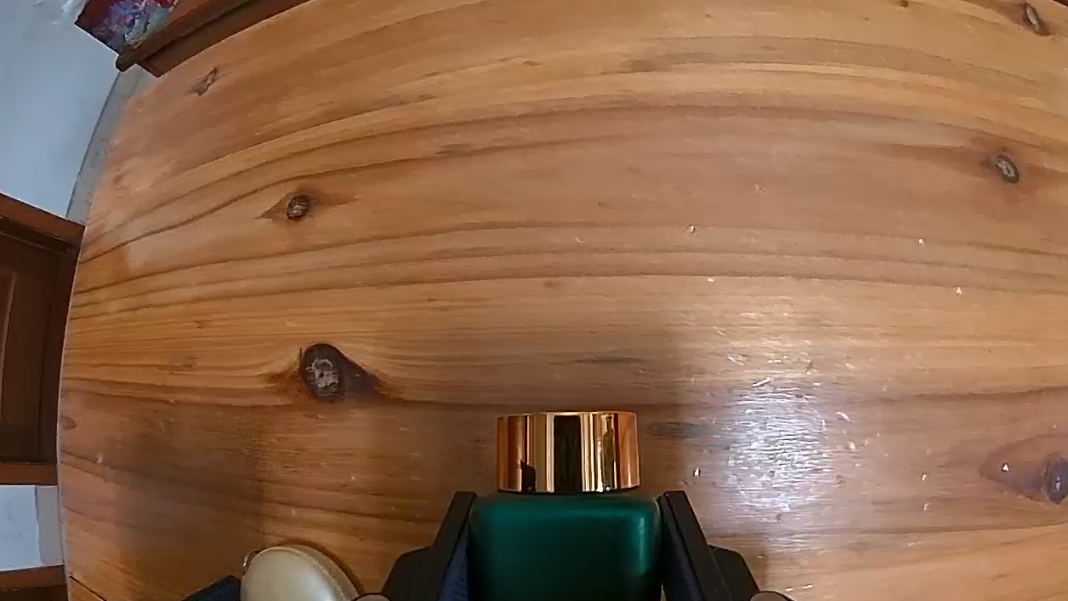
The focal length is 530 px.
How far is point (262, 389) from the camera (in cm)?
17.0
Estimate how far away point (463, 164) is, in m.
0.165
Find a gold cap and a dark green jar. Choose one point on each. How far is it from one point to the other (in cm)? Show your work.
Gold cap: pixel (552, 451), depth ≈ 9.9 cm
Dark green jar: pixel (565, 543), depth ≈ 9.3 cm
Gap in the image plane ≈ 1.7 cm
Depth gap = 9.9 - 9.3 = 0.6 cm
Total distance = √(gap in the image plane² + depth gap²) = √(1.7² + 0.6²) = 1.8 cm
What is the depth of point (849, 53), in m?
0.146
